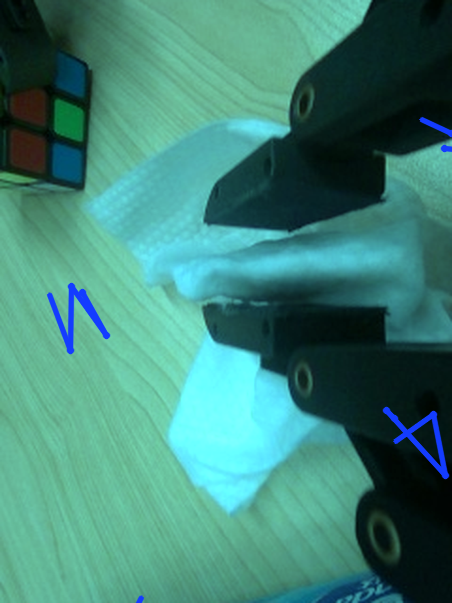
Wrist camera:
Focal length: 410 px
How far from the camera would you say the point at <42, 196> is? 8.1 inches
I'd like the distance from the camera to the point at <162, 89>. 6.3 inches
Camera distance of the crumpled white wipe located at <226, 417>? 4.6 inches
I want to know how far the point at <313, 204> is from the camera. 3.2 inches
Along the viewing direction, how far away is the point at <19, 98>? 6.2 inches
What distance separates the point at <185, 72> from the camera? 6.0 inches
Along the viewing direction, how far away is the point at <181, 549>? 5.9 inches
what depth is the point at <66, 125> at 6.8 inches
